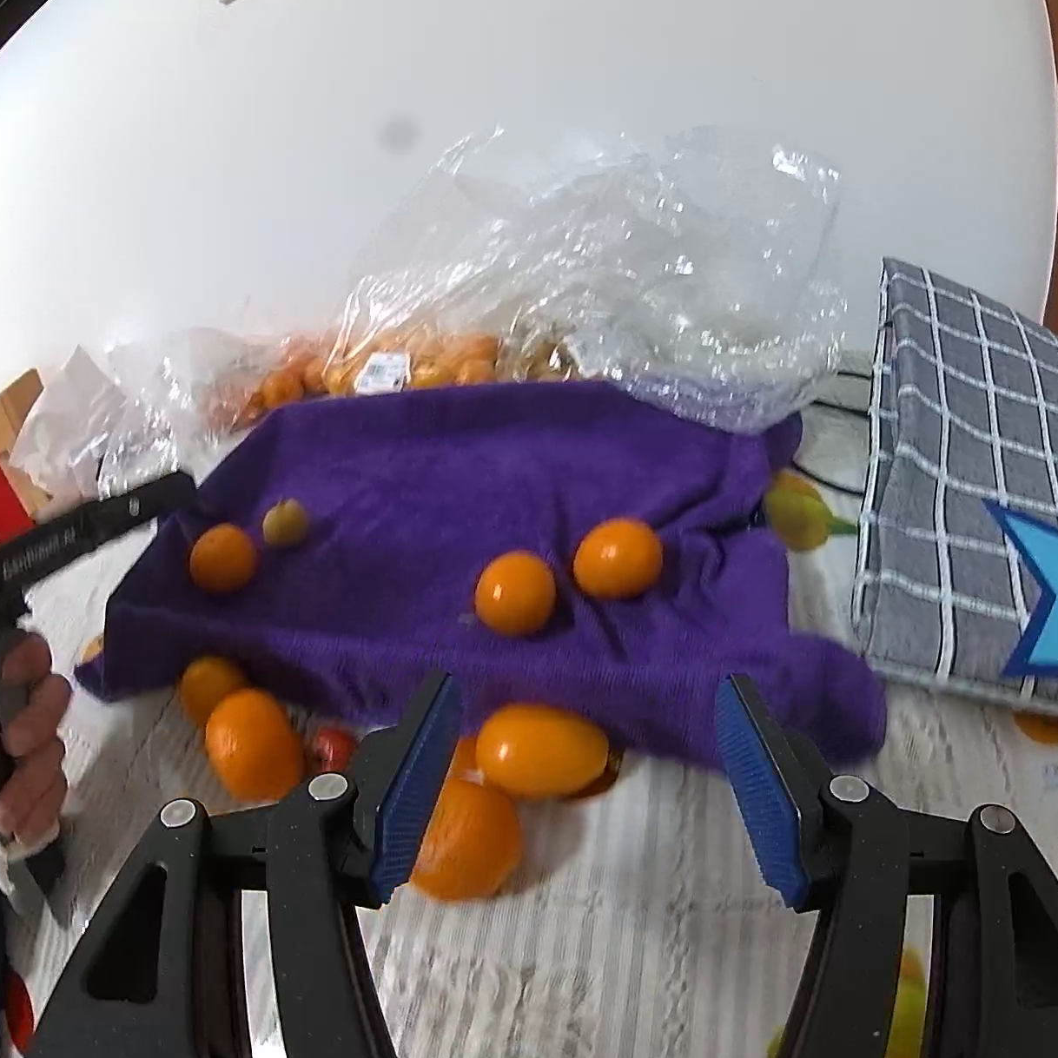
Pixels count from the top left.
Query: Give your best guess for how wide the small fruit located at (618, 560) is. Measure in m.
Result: Around 0.036 m across.
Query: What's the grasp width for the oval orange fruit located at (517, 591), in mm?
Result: Best guess: 31 mm.
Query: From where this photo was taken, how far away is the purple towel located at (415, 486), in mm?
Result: Looks like 306 mm.
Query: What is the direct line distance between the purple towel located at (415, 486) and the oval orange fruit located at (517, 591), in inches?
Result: My estimate is 5.5 in.
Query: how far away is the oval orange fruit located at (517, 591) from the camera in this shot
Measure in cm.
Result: Approximately 20.3 cm.
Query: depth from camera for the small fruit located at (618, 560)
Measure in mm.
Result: Estimated at 208 mm.
